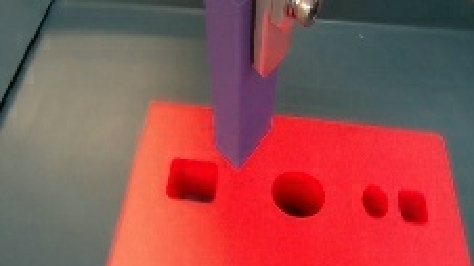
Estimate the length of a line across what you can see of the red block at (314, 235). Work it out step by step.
Real size: about 22.8 cm
Edge pixels: (116, 235), (462, 235)
Apparent size = 462 - 116 = 346 px
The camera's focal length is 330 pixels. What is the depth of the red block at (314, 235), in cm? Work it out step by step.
Depth = focal length * real size / apparent size = 330 * 22.8 / 346 = 21.7 cm
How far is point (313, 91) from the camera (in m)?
0.328
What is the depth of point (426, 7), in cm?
34.4
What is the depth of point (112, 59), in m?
0.355
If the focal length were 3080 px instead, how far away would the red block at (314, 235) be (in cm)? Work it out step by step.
Depth = focal length * real size / apparent size = 3080 * 22.8 / 346 = 203.0 cm
